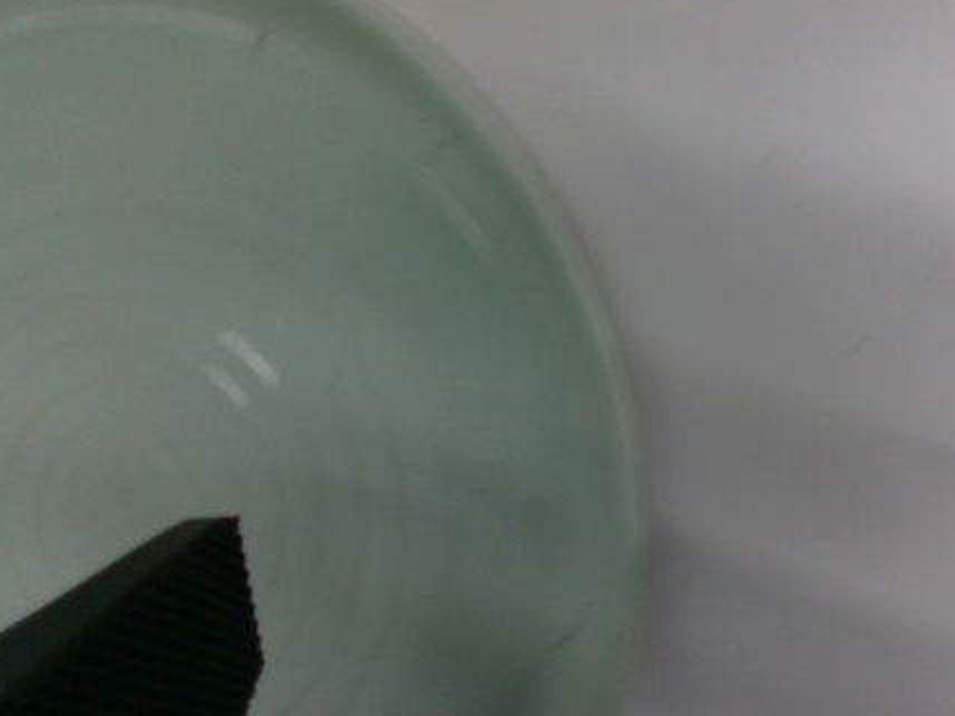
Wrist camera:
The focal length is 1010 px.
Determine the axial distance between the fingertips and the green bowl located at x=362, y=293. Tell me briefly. Approx. 5.6 centimeters.
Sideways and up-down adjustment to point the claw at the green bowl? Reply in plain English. 5.0 centimeters to the left and 1.8 centimeters up, then it's aligned.
